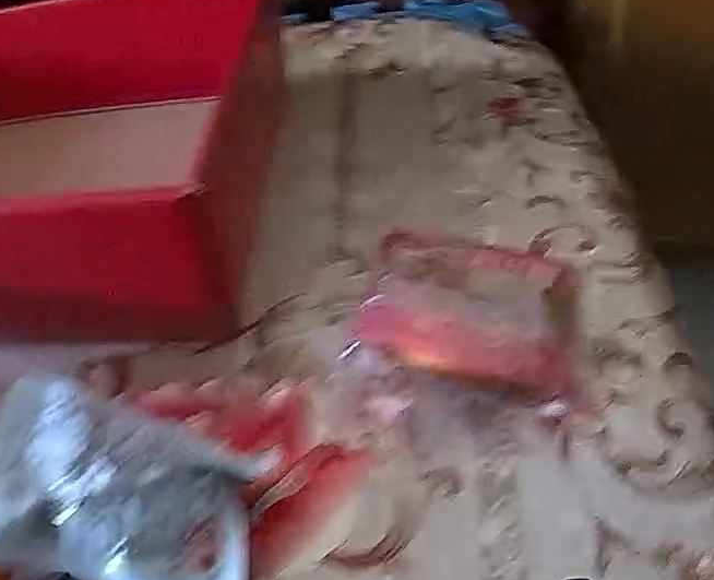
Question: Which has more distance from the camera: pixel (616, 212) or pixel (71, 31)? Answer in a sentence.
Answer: The more distant is pixel (71, 31).

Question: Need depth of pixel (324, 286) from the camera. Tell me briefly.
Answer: Estimated at 31.0 centimetres.

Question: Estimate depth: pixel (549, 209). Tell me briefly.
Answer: About 33.2 centimetres from the camera.

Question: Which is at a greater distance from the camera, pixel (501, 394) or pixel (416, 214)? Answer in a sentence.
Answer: Pixel (416, 214) is the farther one.

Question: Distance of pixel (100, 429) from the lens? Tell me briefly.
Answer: Around 23.5 centimetres.

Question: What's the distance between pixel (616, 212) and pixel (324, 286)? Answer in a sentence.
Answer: The distance is about 12.5 centimetres.

